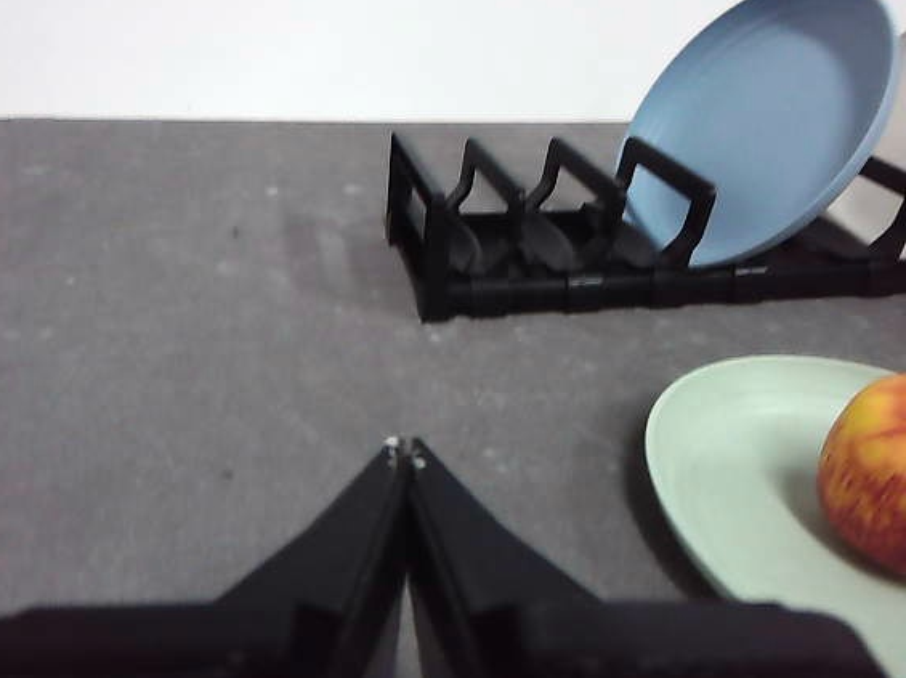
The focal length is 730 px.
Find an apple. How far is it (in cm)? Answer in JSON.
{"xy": [865, 472], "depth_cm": 26.5}
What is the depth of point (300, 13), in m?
0.719
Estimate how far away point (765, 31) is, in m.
0.496
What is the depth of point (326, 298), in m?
0.441
